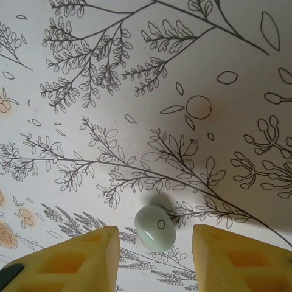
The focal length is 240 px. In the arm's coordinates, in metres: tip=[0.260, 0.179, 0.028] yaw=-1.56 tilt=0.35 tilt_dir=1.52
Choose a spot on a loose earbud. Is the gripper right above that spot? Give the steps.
Loose earbud: pixel (154, 227)
Going straight down, the gripper lands at: (161, 223)
Error right in the image ≈ -0.003 m
Error up in the image ≈ -0.002 m
Image right, in the arm's axes = (cos(yaw), sin(yaw)) = (cos(-1.56), sin(-1.56)) = (0.011, -1.000)
Image up, in the arm's axes = (-sin(yaw), cos(yaw)) = (1.000, 0.011)
Move = error right × image right + error up × image up = -0.003 × (0.011, -1.000) + (-0.002) × (1.000, 0.011) = (-0.002, 0.003) m
Goal = tip + move = (0.260, 0.179) + (-0.002, 0.003) = (0.258, 0.182) m
Distance to move = √((-0.002)² + 0.003²) = 0.004 m
Lined up (within 0.02 m)? 0.004 < 0.02, so yes
